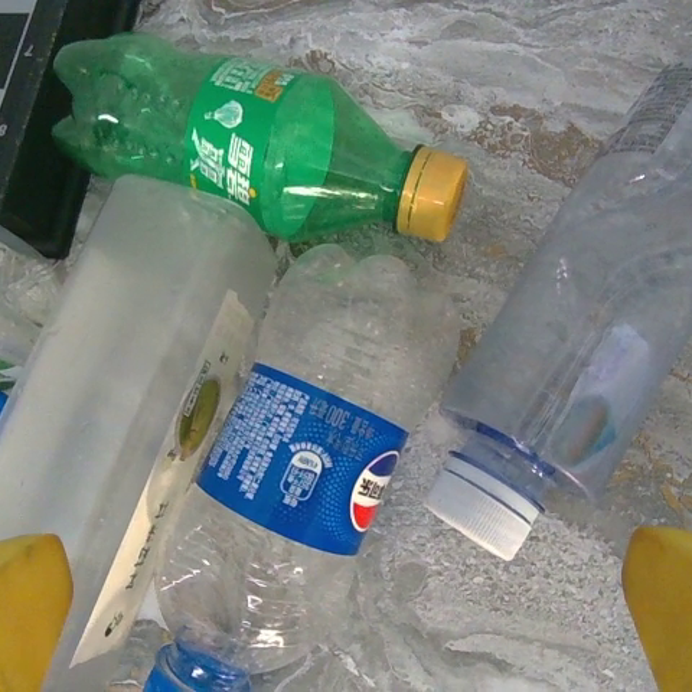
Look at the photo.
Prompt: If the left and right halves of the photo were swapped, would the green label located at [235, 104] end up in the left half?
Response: no

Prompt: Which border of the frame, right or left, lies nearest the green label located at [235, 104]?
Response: left

